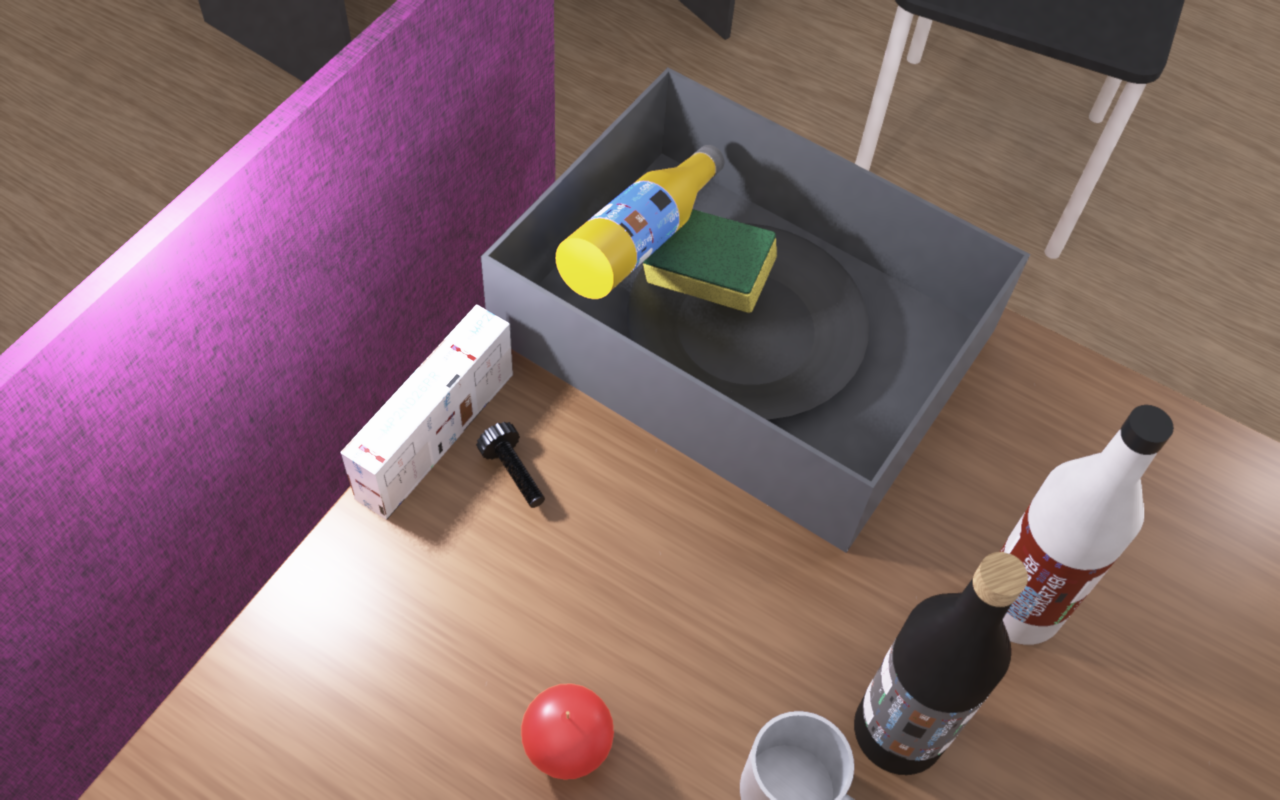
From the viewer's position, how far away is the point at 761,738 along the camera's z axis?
994 mm

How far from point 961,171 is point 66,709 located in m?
1.88

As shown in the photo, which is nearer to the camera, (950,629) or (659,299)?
(950,629)

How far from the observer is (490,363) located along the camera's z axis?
117.3 centimetres

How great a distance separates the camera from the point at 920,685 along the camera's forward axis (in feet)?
2.97

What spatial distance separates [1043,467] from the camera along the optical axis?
1.21m

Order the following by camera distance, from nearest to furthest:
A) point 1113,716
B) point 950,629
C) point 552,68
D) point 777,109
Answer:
point 950,629 < point 1113,716 < point 552,68 < point 777,109

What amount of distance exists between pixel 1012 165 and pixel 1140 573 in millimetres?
1512

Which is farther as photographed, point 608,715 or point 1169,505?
point 1169,505

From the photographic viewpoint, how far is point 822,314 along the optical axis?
1.28m

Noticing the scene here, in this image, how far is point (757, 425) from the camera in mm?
1086

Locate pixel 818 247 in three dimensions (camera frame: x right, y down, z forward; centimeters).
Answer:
(17.9, -15.3, 130.6)

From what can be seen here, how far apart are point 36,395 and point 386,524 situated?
0.31 metres

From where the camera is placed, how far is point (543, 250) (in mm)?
1258

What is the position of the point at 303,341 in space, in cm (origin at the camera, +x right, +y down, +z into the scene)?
(-32.4, -5.6, 125.3)

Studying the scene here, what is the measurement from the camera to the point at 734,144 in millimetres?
1315

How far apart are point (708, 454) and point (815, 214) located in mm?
302
